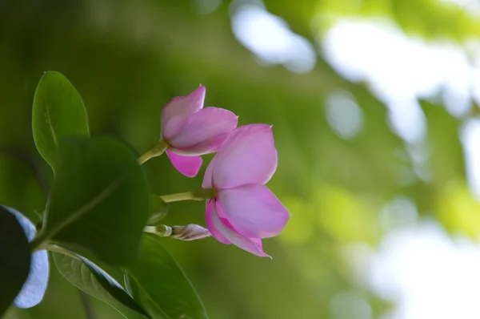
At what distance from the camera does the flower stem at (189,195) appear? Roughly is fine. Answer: ~252 mm.
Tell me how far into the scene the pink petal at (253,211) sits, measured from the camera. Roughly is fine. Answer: ~239 mm.
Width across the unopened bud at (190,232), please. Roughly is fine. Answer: ~5 mm.
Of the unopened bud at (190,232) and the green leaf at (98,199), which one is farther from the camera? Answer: The unopened bud.
